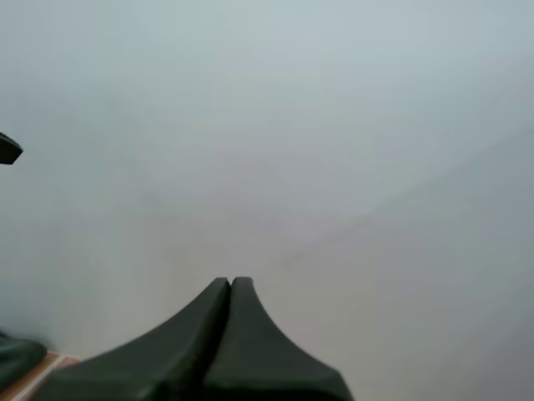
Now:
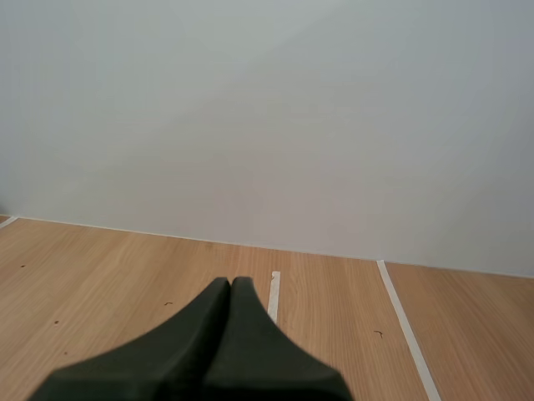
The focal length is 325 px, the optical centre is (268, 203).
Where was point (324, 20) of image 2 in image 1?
[327, 244]
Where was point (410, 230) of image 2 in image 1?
out of view
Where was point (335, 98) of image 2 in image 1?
[338, 301]
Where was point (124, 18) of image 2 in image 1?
[164, 232]
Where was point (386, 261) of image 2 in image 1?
out of view
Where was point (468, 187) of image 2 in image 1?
[467, 380]
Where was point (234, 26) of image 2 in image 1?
[252, 243]
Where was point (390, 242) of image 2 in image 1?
out of view
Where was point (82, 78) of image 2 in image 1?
[124, 270]
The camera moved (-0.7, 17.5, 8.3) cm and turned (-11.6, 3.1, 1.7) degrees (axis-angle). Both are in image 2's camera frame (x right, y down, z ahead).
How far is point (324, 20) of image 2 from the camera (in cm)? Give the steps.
In image 1: (327, 244)
Lens distortion: small
Without the rotation = (327, 244) rotated by (11.6, -3.1, -1.7) degrees = (309, 176)
Shift in y = 176 - 20 = 156 px
Pixels from centre = 176 - 203 = -27 px
Depth = (focal length * move down - pixels from centre * move ahead) / shift = (325 * 17.5 - (-27) * 8.3) / 156 = (5687.5 - (-224.1)) / 156 = 5911.6 / 156 = 37.9 cm
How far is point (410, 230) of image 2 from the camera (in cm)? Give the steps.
In image 1: out of view, so can't triangulate
Depth ~ 49.3 cm
